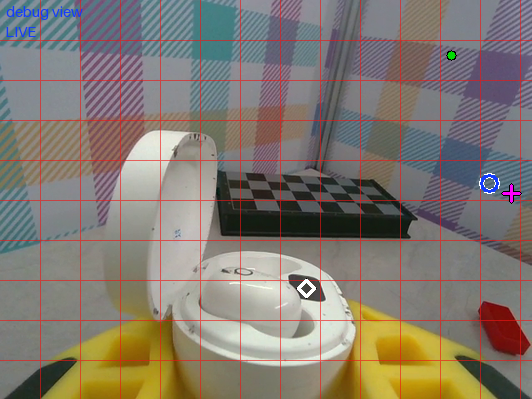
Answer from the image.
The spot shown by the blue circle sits 26.4 inches from the camera.
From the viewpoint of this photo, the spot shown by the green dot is 26.3 inches away.
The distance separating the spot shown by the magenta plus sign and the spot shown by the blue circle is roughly 1.7 inches.
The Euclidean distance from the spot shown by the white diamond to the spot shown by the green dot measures 30.3 inches.
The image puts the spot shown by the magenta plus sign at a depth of 25.5 inches.
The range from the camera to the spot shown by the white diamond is 3.2 inches.
